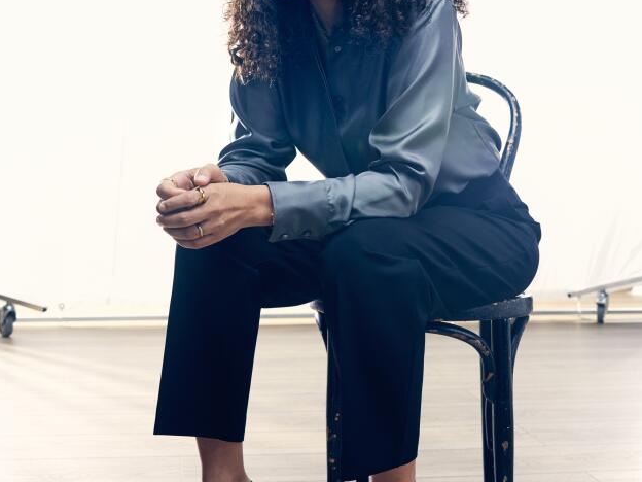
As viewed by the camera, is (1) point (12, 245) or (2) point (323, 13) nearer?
(2) point (323, 13)

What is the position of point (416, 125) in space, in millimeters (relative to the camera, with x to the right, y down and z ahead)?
(121, -147, 1419)

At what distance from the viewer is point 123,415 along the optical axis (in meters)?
2.42

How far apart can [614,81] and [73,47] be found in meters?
1.87

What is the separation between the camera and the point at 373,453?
1.29 m

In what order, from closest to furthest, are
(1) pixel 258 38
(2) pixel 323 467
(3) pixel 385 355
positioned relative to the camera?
(3) pixel 385 355
(1) pixel 258 38
(2) pixel 323 467

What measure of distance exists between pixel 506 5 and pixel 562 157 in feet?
1.84

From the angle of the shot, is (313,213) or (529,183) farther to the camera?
(529,183)

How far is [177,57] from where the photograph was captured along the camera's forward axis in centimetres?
370

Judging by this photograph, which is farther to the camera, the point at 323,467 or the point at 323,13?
the point at 323,467

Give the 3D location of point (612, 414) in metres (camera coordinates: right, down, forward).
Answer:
(0.63, 0.37, 2.42)

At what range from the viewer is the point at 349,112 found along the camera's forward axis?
1538 mm

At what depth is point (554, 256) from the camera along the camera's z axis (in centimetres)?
394

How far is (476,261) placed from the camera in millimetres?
1433

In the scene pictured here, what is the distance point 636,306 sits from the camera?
422 cm

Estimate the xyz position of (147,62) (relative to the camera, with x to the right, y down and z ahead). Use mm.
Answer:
(-575, -592, 3690)

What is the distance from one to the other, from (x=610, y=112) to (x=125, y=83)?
169 cm

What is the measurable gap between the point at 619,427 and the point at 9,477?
1206 mm

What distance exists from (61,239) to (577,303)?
6.20 ft

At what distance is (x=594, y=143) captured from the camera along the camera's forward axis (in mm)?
3934

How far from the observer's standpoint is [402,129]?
1.43 m

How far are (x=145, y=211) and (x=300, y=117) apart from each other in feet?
7.29

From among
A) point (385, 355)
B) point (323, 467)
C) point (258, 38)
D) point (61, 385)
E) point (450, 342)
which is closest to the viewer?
point (385, 355)
